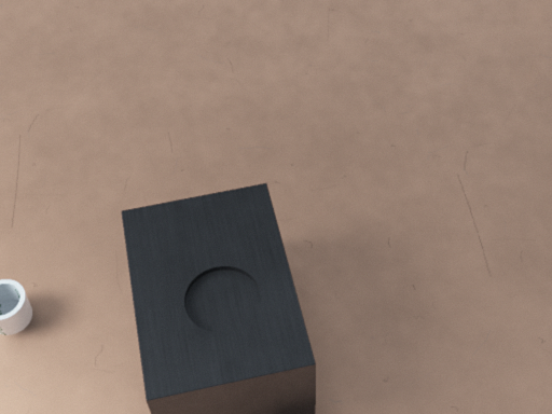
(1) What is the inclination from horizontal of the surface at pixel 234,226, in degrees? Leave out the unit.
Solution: 0
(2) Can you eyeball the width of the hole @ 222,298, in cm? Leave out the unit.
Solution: 5.1
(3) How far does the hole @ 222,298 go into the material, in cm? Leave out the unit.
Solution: 0.5
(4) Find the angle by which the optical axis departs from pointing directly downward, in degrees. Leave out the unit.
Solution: 37
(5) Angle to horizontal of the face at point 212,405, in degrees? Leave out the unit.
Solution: 90
